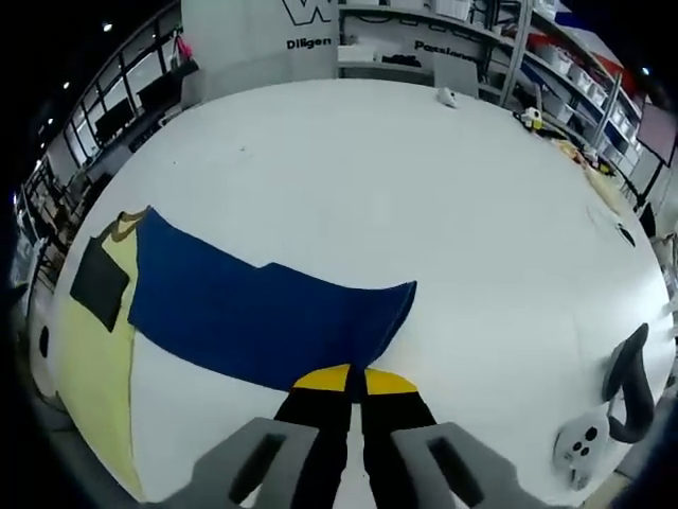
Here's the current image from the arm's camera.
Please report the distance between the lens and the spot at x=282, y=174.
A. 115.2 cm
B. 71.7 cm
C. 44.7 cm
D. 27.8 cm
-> D
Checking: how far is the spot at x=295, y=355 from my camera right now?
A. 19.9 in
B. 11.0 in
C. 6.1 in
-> C
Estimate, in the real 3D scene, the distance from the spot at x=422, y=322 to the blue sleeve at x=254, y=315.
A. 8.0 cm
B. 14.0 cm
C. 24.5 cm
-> B
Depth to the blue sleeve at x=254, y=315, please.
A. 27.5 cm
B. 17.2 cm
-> B
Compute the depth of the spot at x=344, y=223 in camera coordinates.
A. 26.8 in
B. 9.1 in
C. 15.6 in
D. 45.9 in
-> B
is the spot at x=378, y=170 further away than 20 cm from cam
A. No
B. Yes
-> B
